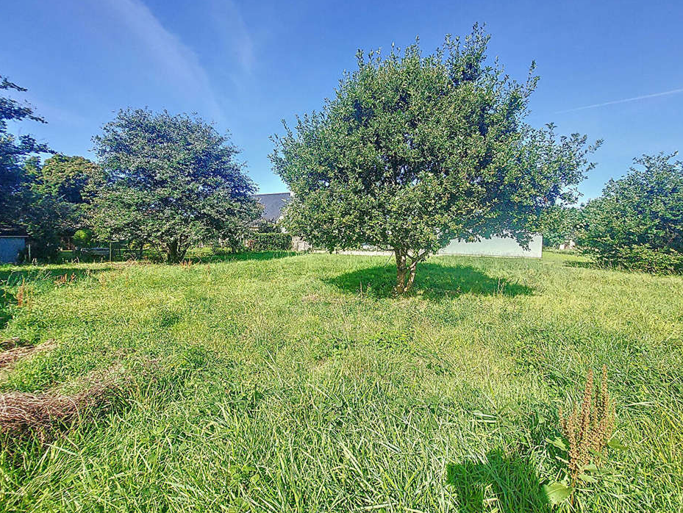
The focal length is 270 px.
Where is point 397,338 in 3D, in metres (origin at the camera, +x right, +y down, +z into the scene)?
(0.99, 1.39, 4.59)

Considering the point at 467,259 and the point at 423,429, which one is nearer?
the point at 423,429

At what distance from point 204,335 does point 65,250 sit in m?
23.1

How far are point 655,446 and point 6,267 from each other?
20.9 metres

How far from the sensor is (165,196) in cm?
1585

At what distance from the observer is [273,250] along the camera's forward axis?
25622 mm

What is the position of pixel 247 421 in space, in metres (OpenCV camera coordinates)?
(-0.85, 1.53, 2.61)

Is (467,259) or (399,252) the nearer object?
(399,252)

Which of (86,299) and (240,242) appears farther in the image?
(240,242)

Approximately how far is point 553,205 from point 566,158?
120 cm

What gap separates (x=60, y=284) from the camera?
340 inches

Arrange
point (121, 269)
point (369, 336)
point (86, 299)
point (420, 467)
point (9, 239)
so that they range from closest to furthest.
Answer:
point (420, 467) < point (369, 336) < point (86, 299) < point (121, 269) < point (9, 239)

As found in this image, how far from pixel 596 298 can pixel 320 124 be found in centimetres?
896

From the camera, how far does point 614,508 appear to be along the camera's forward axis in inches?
63.2

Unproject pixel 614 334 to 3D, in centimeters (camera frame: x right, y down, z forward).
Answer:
(449, 127, 414)

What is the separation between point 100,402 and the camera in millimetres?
3080

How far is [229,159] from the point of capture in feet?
59.0

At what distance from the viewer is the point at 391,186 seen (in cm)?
660

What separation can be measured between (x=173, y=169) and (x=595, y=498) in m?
19.4

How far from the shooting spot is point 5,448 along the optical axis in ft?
8.00

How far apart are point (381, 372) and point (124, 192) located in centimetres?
1845

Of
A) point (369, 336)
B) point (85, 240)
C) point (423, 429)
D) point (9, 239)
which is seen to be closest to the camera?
point (423, 429)

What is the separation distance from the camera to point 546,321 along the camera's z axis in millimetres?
5064
